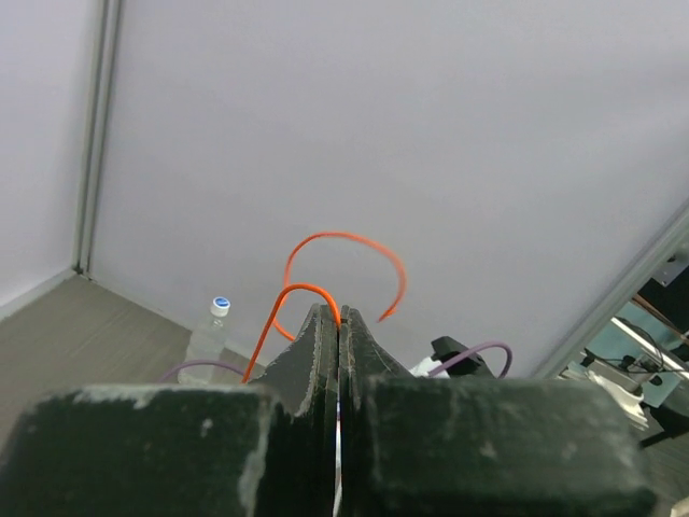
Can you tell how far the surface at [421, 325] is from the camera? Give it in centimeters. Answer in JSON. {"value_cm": 88.3}
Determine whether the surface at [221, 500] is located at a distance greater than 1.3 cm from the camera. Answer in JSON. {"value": true}
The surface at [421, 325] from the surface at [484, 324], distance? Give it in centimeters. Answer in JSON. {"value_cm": 12.7}
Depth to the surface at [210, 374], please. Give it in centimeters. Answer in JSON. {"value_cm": 82.4}
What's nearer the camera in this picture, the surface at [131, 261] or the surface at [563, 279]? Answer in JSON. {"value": "surface at [563, 279]"}
